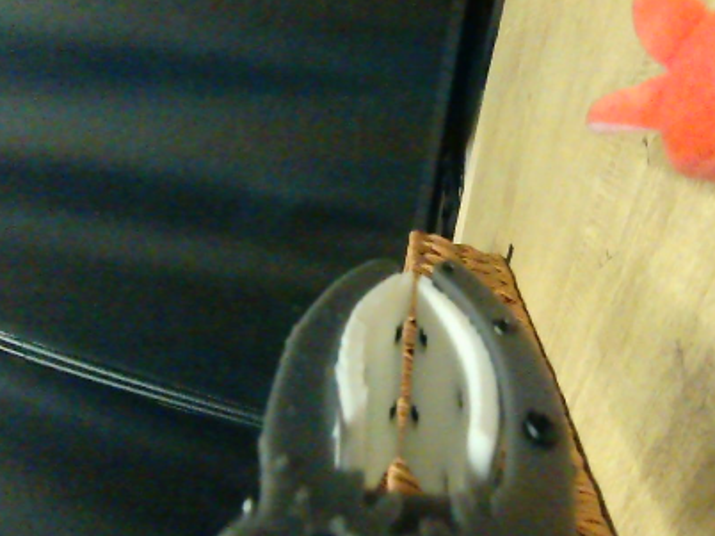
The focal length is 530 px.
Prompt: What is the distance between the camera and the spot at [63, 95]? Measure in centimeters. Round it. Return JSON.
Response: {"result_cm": 75}

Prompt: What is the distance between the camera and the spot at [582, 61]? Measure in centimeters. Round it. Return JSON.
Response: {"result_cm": 32}

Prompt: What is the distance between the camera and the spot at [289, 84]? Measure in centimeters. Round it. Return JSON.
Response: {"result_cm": 76}

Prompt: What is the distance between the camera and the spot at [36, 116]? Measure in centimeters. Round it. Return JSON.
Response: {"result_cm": 76}

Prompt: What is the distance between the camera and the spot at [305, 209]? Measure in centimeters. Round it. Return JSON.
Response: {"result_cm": 80}

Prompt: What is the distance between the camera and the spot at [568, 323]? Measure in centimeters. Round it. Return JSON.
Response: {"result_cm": 27}

